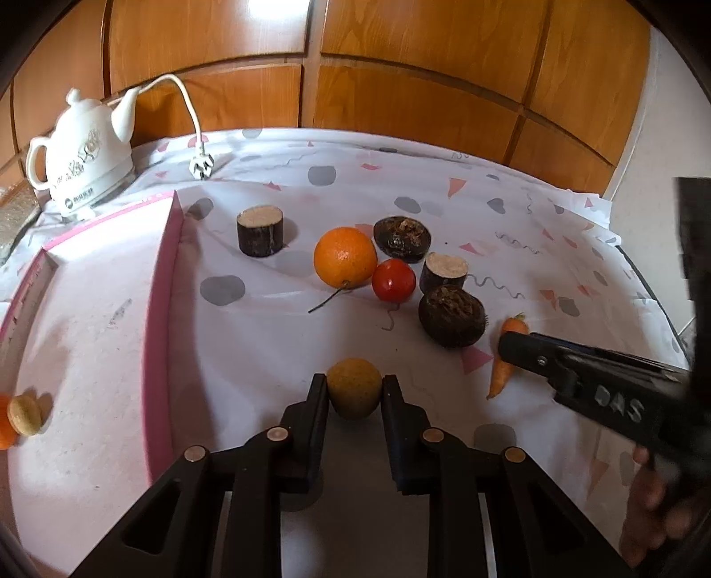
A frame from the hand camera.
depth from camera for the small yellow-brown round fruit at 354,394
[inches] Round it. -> Close to 4 in.
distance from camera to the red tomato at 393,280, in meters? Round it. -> Somewhere near 0.17 m.
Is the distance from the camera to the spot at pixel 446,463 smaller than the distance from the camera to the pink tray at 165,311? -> yes
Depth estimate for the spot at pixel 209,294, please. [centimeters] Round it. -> Approximately 16 cm.
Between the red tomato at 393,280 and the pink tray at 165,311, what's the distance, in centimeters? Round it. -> About 14 cm, straight-line.
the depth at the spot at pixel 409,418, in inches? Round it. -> About 3 in.
